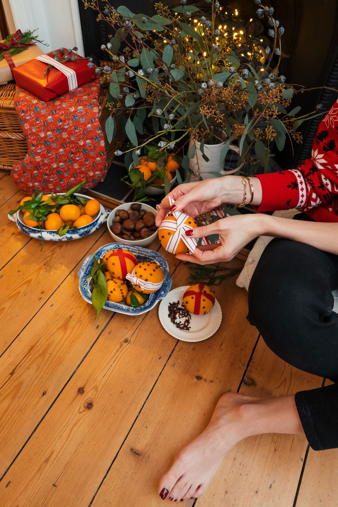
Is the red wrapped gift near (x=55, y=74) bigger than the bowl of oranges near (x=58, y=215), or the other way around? bowl of oranges
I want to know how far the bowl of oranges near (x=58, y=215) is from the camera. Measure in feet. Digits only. 4.7
